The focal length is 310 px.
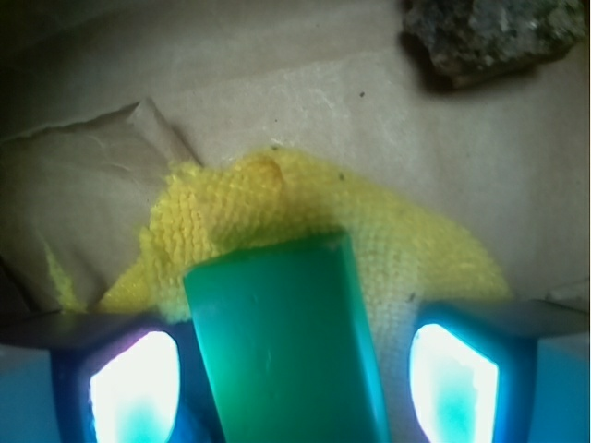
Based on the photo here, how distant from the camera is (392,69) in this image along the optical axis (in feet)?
0.222

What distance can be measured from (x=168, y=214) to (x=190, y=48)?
0.127 feet

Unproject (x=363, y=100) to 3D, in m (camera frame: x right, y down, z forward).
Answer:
(0.019, -0.029, 0.069)

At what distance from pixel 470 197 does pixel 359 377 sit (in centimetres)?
4.8

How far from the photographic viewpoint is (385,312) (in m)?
0.066

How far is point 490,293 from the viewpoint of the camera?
0.064 metres

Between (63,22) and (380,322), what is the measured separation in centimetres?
10.3

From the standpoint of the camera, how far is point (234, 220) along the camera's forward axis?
62mm

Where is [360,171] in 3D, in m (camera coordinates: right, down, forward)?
(0.018, -0.013, 0.070)

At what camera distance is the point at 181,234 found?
0.207ft

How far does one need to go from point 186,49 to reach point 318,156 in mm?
39

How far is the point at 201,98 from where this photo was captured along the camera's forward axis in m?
0.069

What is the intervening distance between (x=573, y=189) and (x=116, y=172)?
0.109 meters

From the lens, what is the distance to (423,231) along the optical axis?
0.210ft

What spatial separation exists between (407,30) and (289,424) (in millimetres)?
83

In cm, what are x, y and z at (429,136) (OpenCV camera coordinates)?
(3.4, -2.1, 6.8)

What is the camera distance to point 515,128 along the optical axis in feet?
0.219

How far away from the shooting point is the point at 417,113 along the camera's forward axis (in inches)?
2.68
